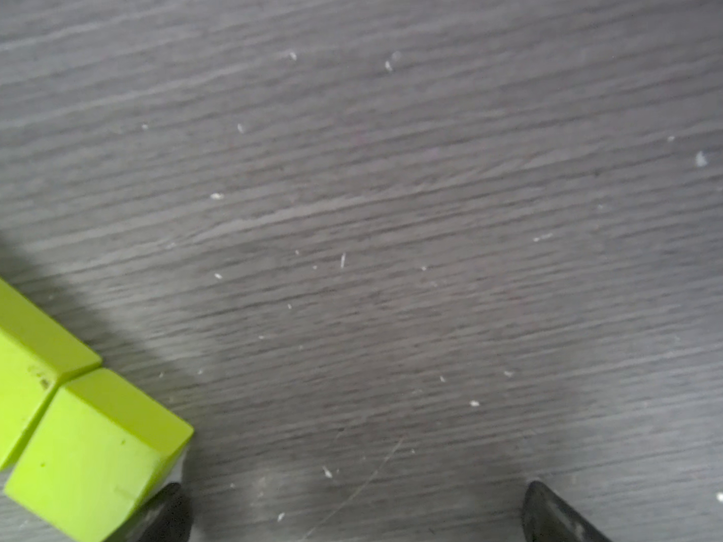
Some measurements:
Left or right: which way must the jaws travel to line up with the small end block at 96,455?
Left
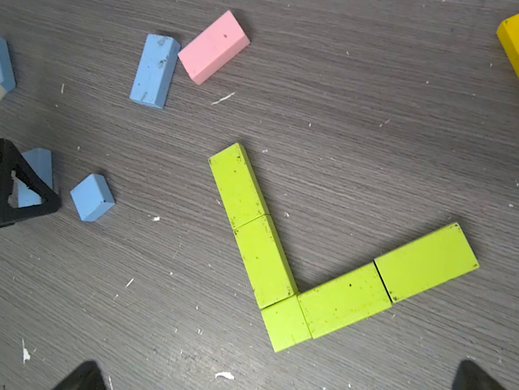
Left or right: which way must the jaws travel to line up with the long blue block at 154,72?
Left
